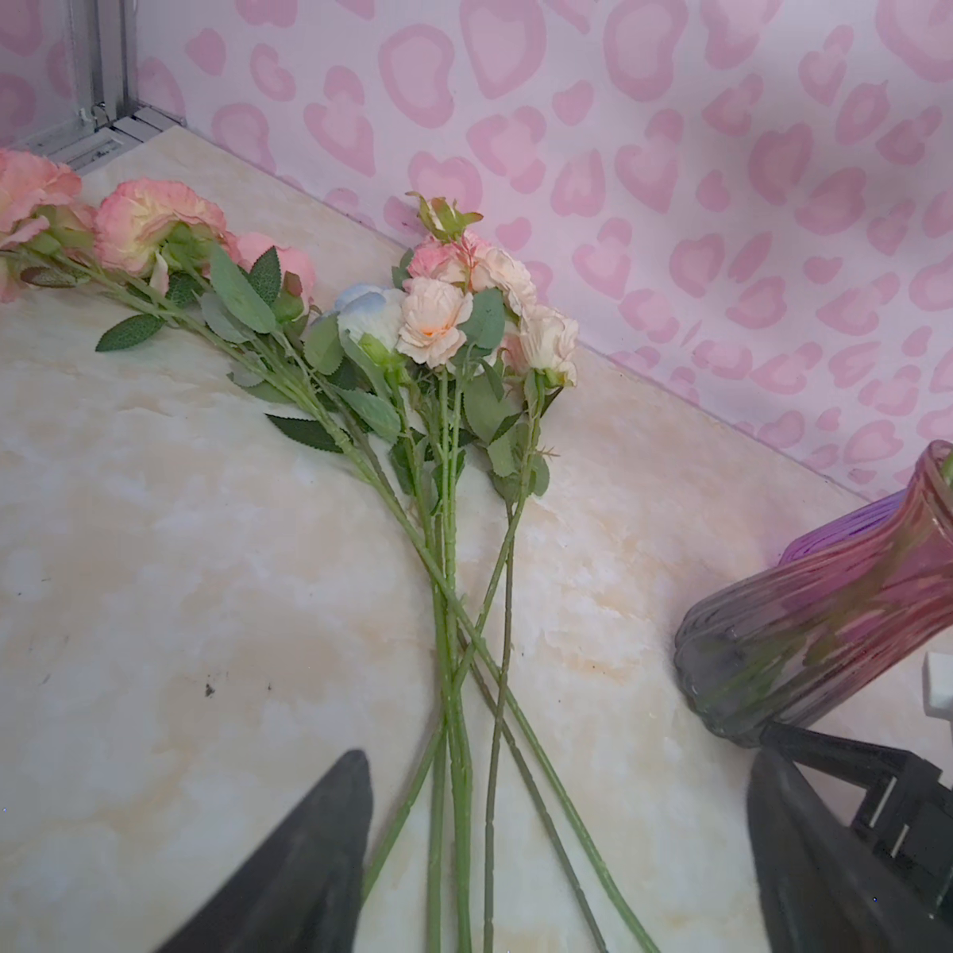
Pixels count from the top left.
Horizontal centring check: should the peach-pink rose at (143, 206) move left or right, with the camera held still?
A) left
B) right
B) right

The peach-pink rose is the target. Which way does the pink vase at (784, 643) have to move in the image to reach it, right or left?
A) right
B) left
B) left

Assuming the peach-pink rose stays put, should the pink vase be carried down or up in the picture to reach it?
A) up
B) down
A) up

what vertical direction in the picture gets the gripper closer to the peach-pink bloom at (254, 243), down or up?
A) down
B) up
B) up

Assuming the gripper does not move, does the peach-pink bloom need to slide leftward to line up with it?
A) No
B) Yes
A) No

